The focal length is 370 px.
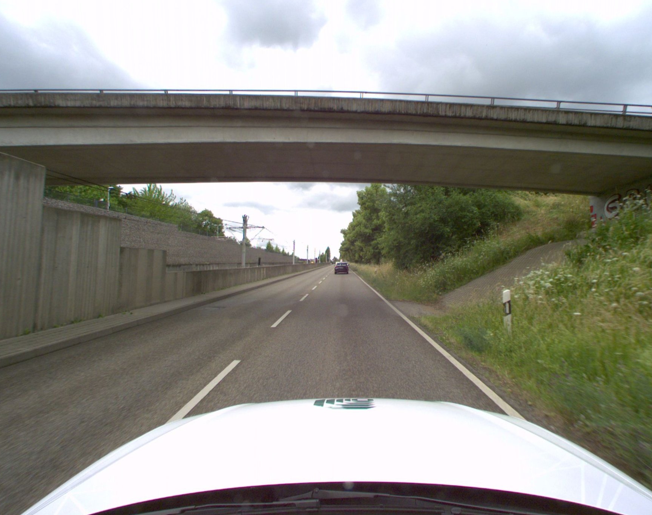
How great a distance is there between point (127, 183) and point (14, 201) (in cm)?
896

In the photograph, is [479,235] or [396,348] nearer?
[396,348]

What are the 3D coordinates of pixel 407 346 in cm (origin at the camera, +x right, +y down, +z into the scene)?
(147, 157, 642)

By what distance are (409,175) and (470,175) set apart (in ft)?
7.39

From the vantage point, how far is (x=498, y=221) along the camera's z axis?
19254 millimetres

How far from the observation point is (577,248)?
29.7 ft

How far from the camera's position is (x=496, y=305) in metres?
7.16

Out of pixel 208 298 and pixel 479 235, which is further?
pixel 479 235

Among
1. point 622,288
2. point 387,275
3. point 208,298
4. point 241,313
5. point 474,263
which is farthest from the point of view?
point 387,275

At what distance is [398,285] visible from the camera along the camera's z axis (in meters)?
18.2

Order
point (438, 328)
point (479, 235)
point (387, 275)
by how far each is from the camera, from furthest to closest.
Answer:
point (387, 275) → point (479, 235) → point (438, 328)

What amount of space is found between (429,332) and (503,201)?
15644 mm

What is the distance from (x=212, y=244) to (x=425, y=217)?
31906 millimetres

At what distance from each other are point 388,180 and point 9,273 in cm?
1205

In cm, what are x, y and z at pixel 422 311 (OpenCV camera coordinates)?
(304, 166, 1128)

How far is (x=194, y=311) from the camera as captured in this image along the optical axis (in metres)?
11.9

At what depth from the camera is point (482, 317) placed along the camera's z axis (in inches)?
276

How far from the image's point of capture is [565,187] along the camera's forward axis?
14.2 metres

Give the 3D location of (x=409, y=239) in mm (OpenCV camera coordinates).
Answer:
(4945, -1011, 21203)

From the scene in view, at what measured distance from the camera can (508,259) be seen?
14915 mm

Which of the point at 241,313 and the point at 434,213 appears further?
the point at 434,213

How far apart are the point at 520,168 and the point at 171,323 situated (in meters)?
12.0

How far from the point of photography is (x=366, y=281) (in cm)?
2838
